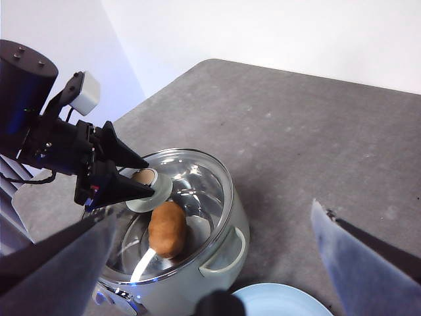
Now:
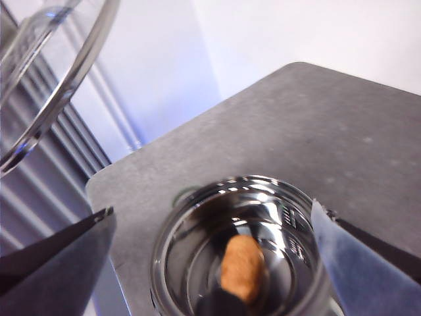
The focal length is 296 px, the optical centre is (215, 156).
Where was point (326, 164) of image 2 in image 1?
[237, 139]
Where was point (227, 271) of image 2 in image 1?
[153, 231]
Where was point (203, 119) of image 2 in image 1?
[127, 119]
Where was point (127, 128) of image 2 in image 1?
hidden
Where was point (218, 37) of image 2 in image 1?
[135, 44]
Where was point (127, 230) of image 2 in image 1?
[60, 230]
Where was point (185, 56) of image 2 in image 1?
[105, 66]
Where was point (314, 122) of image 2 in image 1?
[225, 107]
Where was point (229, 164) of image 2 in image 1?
hidden
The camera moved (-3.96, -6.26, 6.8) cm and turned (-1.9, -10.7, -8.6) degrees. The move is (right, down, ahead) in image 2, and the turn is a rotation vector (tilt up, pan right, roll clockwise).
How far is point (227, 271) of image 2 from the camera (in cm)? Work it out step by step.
Match in image 1: (153, 231)
Lens distortion: small
Corrected for the turn = (153, 231) rotated by (1.9, 10.7, 8.6) degrees = (200, 213)
Shift in y = 213 - 271 = -58 px
Pixels from centre = 213 - 156 = 57 px
Depth = (focal length × move down - pixels from centre × move ahead) / shift = (296 × (-6.26) - 57 × 6.8) / (-58) = (-1852.96 - 387.6) / (-58) = -2240.56 / (-58) = 38.6 cm
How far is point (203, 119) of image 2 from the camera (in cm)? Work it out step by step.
Match in image 1: (127, 119)
Lens distortion: small
Corrected for the turn = (127, 119) rotated by (1.9, 10.7, 8.6) degrees = (191, 102)
Shift in y = 102 - 119 = -17 px
Pixels from centre = 102 - 156 = -54 px
Depth = (focal length × move down - pixels from centre × move ahead) / shift = (296 × (-6.26) - (-54) × 6.8) / (-17) = (-1852.96 - (-367.2)) / (-17) = -1485.76 / (-17) = 87.4 cm
